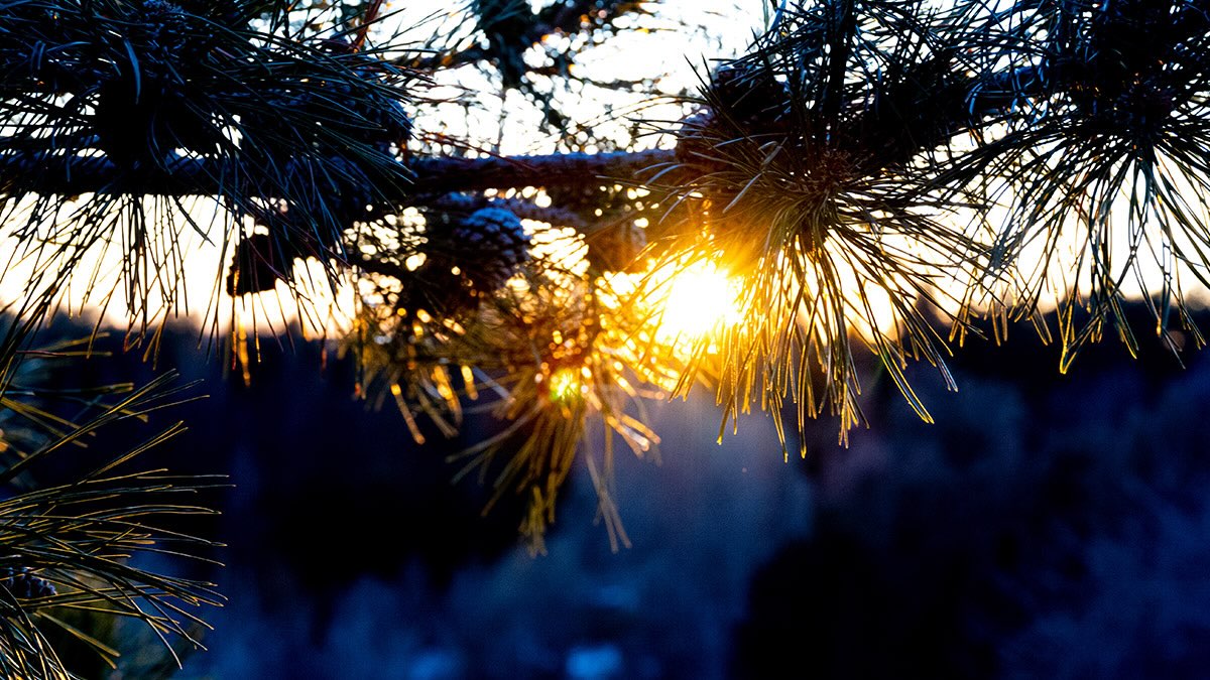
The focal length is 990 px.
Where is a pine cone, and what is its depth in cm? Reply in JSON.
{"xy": [485, 247], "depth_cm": 60.1}
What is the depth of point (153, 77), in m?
0.356
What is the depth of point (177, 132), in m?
0.371
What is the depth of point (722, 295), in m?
0.435
